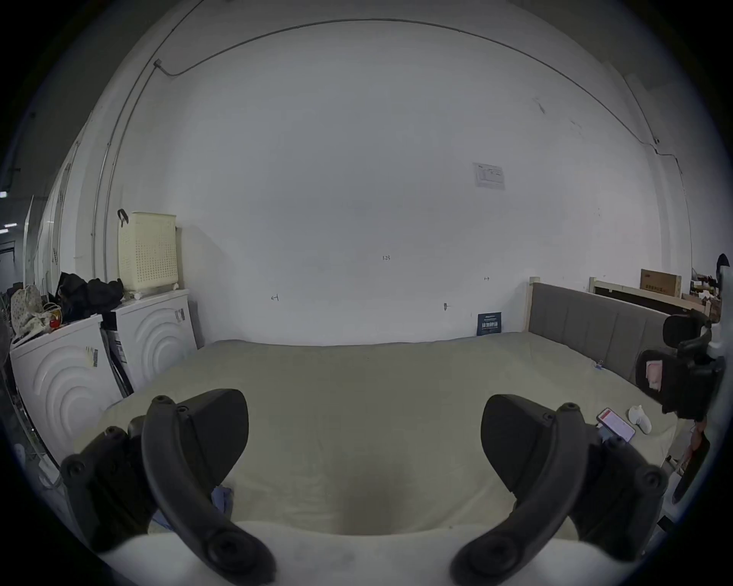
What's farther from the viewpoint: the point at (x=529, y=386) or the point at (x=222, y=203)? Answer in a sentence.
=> Of the point at (x=529, y=386) and the point at (x=222, y=203), the more remote from the camera is the point at (x=222, y=203).
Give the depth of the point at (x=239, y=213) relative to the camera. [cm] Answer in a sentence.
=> The camera is separated from the point at (x=239, y=213) by 108.2 centimeters.
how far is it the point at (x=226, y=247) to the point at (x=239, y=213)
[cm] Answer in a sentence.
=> The actual distance between the point at (x=226, y=247) and the point at (x=239, y=213) is close to 21.6 centimeters.
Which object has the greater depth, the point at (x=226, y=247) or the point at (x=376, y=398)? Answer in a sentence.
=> As for the point at (x=226, y=247) and the point at (x=376, y=398), the farther away is the point at (x=226, y=247).
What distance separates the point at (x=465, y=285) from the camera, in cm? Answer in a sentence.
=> The depth of the point at (x=465, y=285) is 116.7 centimeters.
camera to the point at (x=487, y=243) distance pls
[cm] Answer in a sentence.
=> The point at (x=487, y=243) lies at roughly 113.2 centimeters from the camera.
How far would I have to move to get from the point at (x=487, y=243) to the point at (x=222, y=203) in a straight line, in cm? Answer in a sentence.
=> The point at (x=487, y=243) and the point at (x=222, y=203) are 162.6 centimeters apart.
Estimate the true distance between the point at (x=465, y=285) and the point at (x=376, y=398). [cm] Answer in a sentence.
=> The actual distance between the point at (x=465, y=285) and the point at (x=376, y=398) is close to 83.5 centimeters.
